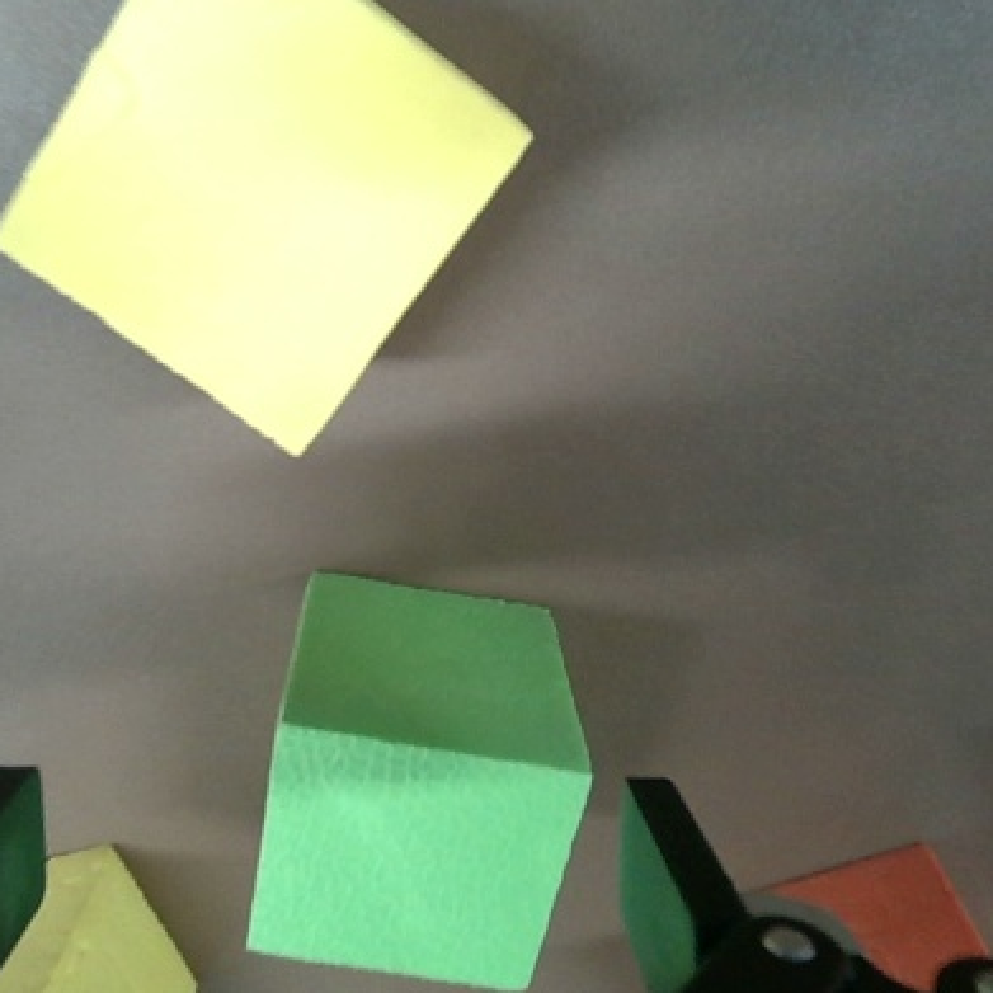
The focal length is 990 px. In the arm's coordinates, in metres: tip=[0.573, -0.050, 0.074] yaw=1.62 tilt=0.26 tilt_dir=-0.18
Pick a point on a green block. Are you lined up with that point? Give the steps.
Green block: pixel (417, 783)
Where the gripper would land: (347, 734)
Gap right in the image ~ 0.013 m
Gap up in the image ~ -0.009 m
Image right, in the arm's axes = (cos(yaw), sin(yaw)) = (cos(1.62), sin(1.62)) = (-0.049, 0.999)
Image up, in the arm's axes = (-sin(yaw), cos(yaw)) = (-0.999, -0.049)
Move = gap right * image right + gap up * image up = 0.013 * (-0.049, 0.999) + (-0.009) * (-0.999, -0.049) = (0.008, 0.013) m
Target = tip + move = (0.573, -0.050) + (0.008, 0.013) = (0.581, -0.037) m
Length of the move = sqrt(0.008**2 + 0.013**2) = 0.015 m
Lined up (within 0.02 m)? 0.015 < 0.02, so yes
